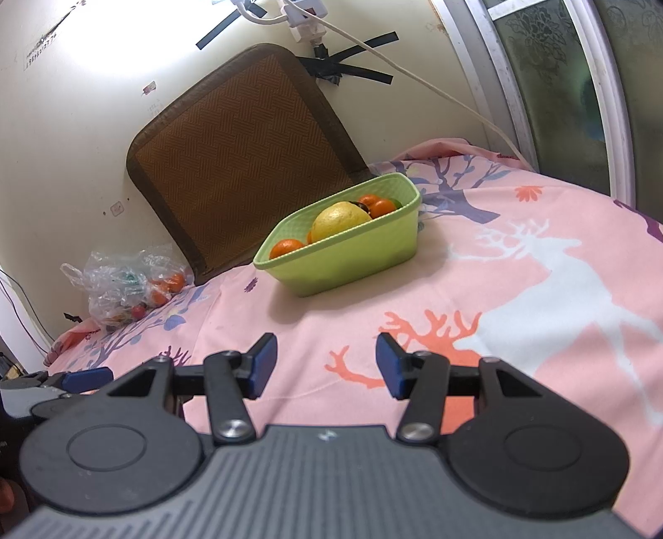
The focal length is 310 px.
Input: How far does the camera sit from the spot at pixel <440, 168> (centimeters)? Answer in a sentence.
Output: The spot at pixel <440, 168> appears at a camera distance of 50.5 centimetres.
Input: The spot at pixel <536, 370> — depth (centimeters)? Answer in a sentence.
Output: The z-distance from the camera to the spot at pixel <536, 370> is 13.3 centimetres.
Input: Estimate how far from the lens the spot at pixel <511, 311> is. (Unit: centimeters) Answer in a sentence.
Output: From the viewpoint of this photo, the spot at pixel <511, 311> is 17.4 centimetres away.
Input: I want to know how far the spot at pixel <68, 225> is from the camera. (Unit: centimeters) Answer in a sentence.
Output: The picture puts the spot at pixel <68, 225> at a depth of 54.4 centimetres.
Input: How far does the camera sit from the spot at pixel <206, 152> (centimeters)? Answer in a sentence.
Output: Along the camera's viewing axis, the spot at pixel <206, 152> is 51.0 centimetres out.
